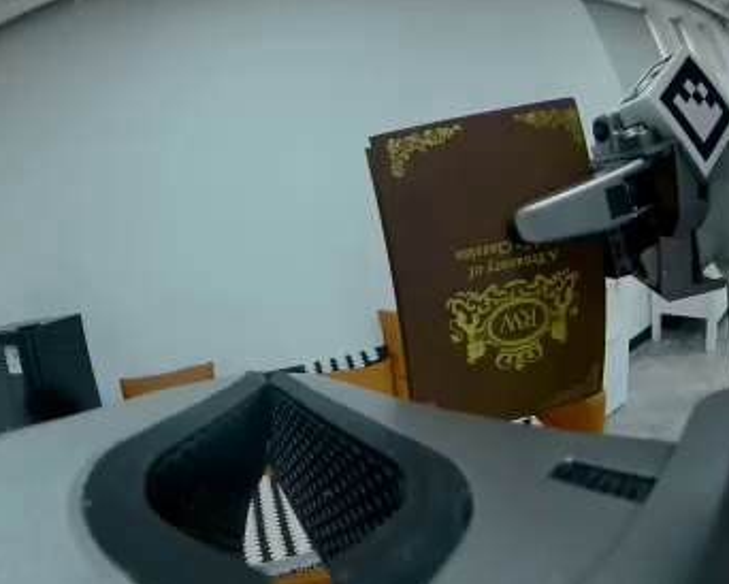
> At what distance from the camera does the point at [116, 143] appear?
approx. 0.973 meters
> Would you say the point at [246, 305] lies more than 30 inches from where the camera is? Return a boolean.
true
